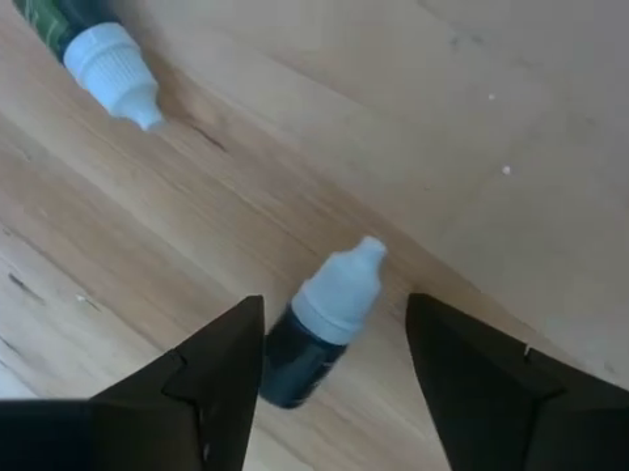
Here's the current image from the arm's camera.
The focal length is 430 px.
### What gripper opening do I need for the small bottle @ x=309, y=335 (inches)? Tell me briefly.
The real width of the small bottle @ x=309, y=335 is roughly 0.7 in.

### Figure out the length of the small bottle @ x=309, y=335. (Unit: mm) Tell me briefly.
In real life, the small bottle @ x=309, y=335 is about 53 mm long.

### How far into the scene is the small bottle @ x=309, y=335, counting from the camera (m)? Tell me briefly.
The distance from the camera to the small bottle @ x=309, y=335 is 0.108 m.

